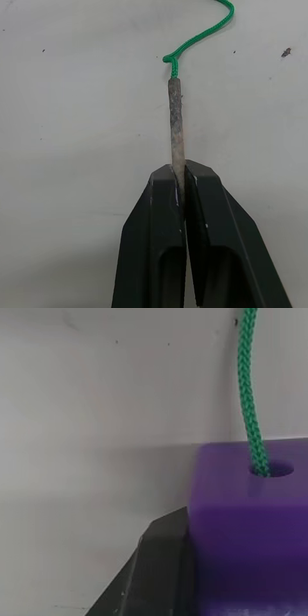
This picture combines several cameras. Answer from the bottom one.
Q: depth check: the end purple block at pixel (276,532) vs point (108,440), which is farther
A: point (108,440)
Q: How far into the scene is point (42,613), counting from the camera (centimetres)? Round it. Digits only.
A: 12
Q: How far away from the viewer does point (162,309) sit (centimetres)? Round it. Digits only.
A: 9
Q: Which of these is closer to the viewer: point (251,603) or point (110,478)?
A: point (251,603)
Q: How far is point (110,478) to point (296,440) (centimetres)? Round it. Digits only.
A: 4
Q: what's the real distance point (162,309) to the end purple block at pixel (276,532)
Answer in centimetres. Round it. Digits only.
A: 5
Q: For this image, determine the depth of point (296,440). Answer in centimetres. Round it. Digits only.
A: 9
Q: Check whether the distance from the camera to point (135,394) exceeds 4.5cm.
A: Yes.
